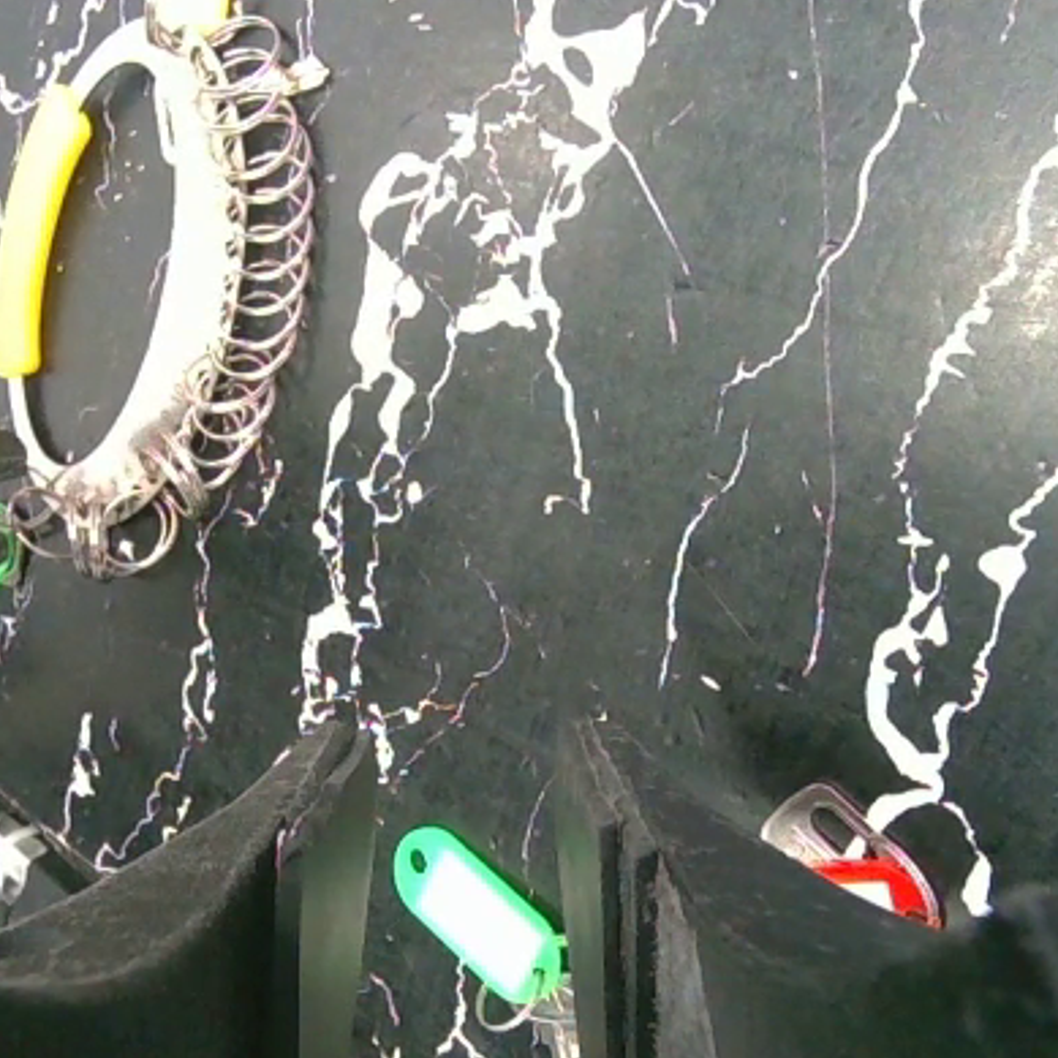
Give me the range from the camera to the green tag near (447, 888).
Around 24.4 centimeters.

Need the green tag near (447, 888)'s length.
4.8 centimeters, roughly.

